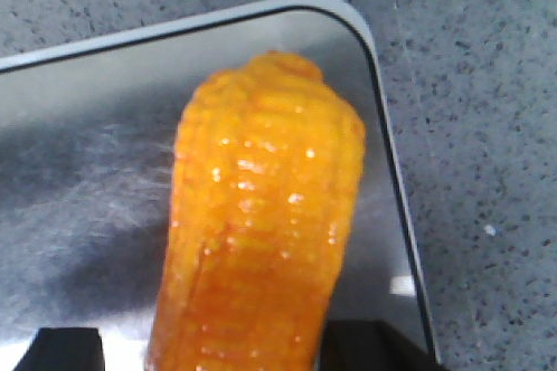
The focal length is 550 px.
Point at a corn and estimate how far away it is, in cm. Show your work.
Location: (271, 142)
Edges: (165, 268), (329, 297)
Span in the image = sqrt((329 - 165)^2 + (297 - 268)^2) = 167 px
Real span: about 3.6 cm
Distance from the camera = focal length * real span / span in the image = 550 * 3.6 / 167 = 11.9 cm
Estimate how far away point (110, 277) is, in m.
0.154
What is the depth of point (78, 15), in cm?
19.2
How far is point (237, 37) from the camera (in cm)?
15.3
